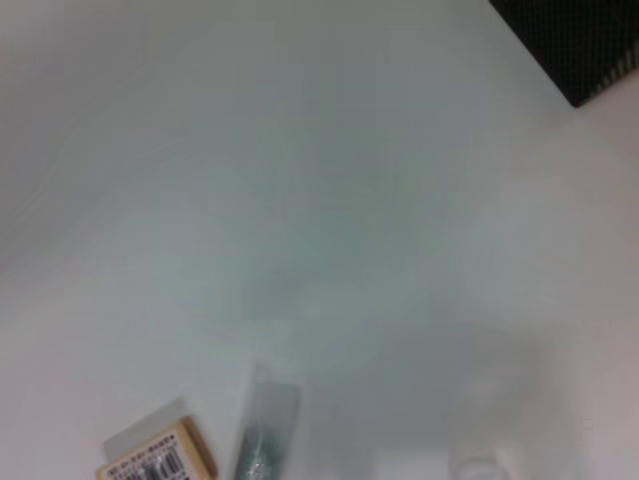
Question: What is the depth value of the spot at (69, 391)? Answer in a sentence.
Answer: The range from the camera to the spot at (69, 391) is 8.3 inches.

Question: Measure the straight-line distance from the spot at (253, 161) to the eraser near (160, 457). Answer in a sentence.
Answer: The vector from the spot at (253, 161) to the eraser near (160, 457) has a length of 4.2 inches.

Question: Kindly provide the distance between the spot at (560, 179) and the spot at (525, 411). Answer in a sentence.
Answer: In the real scene, the spot at (560, 179) and the spot at (525, 411) are separated by 3.2 inches, point to point.

Question: What's the depth of the eraser near (160, 457) in this frame? Answer in a sentence.
Answer: The camera sees the eraser near (160, 457) at a depth of 7.7 inches.

Question: I'm checking: the spot at (332, 285) further than 10 inches from the camera? Reply YES or NO.
Answer: NO

